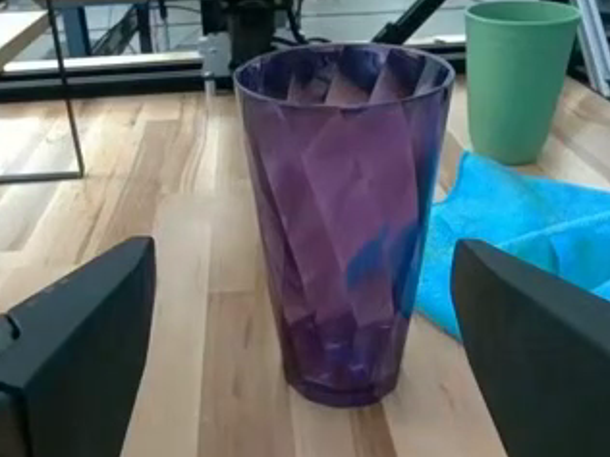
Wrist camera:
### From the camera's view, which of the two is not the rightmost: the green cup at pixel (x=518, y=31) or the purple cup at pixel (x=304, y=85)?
the purple cup

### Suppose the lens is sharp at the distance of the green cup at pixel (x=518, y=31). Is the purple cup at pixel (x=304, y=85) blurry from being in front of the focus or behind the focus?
in front of the focus

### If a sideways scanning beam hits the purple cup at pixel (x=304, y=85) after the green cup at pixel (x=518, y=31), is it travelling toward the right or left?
left

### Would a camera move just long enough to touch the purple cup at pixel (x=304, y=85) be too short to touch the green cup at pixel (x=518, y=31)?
yes

